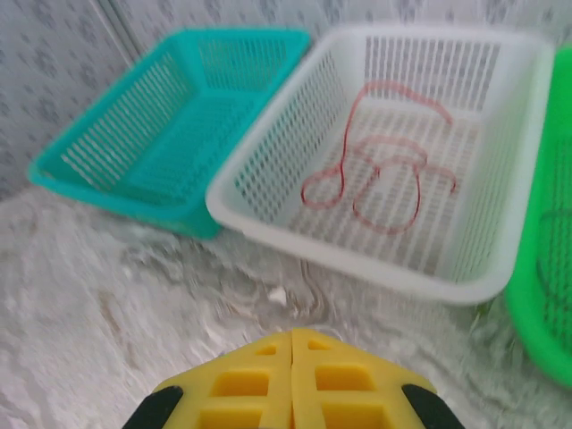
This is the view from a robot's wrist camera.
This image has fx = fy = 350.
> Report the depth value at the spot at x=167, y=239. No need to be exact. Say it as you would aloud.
forty-five centimetres
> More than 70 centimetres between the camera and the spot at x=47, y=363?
no
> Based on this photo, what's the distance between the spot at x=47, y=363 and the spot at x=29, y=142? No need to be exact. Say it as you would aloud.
forty-six centimetres
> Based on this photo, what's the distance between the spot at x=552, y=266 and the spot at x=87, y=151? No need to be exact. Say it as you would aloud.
fifty-seven centimetres
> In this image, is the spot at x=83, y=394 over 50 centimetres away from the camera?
no
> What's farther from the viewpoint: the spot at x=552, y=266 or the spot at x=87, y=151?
the spot at x=87, y=151
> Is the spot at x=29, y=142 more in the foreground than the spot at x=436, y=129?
no
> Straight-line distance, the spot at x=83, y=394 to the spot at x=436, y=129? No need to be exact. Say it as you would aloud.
fifty-two centimetres
